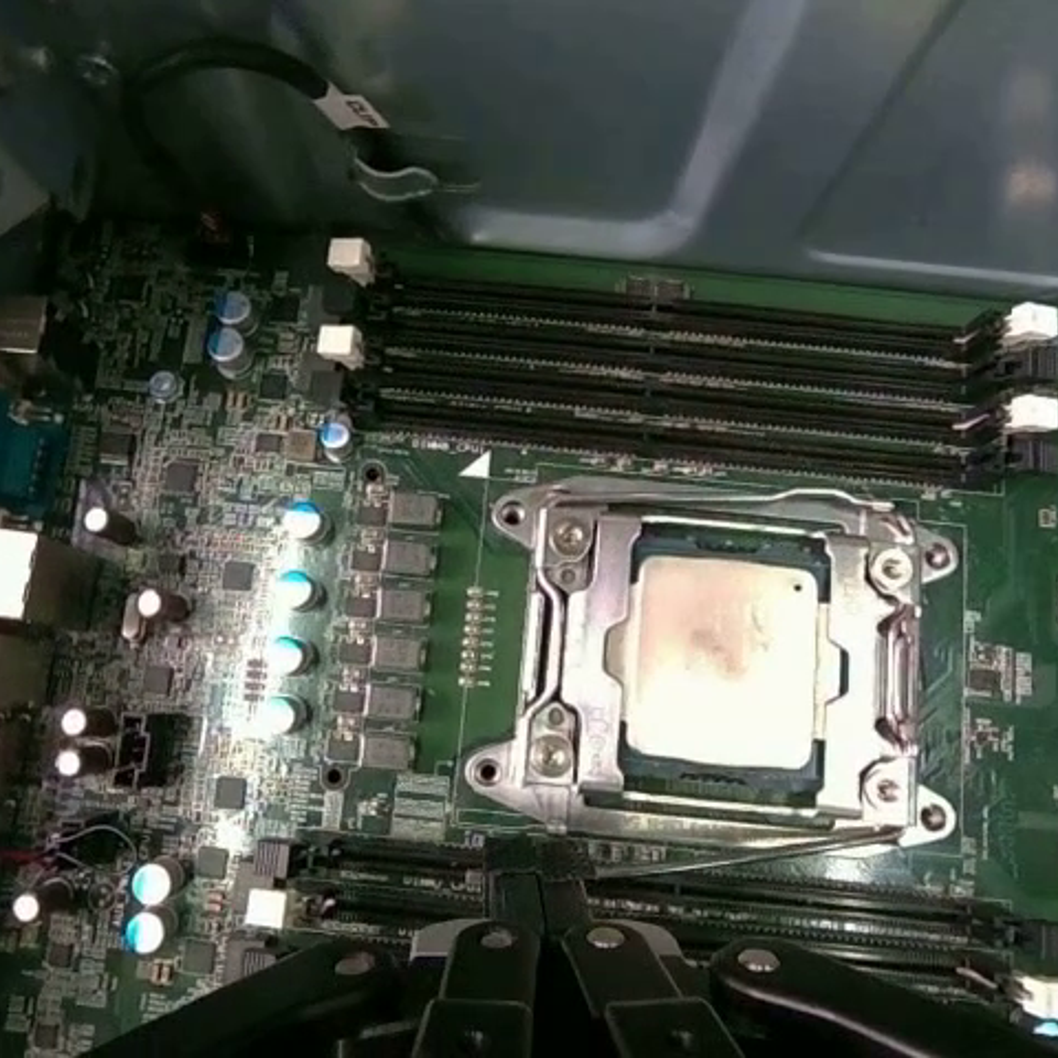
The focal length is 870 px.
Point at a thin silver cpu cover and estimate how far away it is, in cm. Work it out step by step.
Pixel: (880, 664)
Endpoints: (707, 844), (724, 496)
Span in the image = sqrt((724 - 707)^2 + (844 - 496)^2) = 348 px
True span: about 7.4 cm
Depth = focal length * true span / span in the image = 870 * 7.4 / 348 = 18.5 cm
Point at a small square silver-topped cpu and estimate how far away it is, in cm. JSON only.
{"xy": [726, 657], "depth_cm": 18.0}
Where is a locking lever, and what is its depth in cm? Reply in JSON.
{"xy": [765, 854], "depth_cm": 17.9}
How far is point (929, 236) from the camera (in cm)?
18.4
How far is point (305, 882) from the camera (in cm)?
17.1
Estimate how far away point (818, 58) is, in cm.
13.8
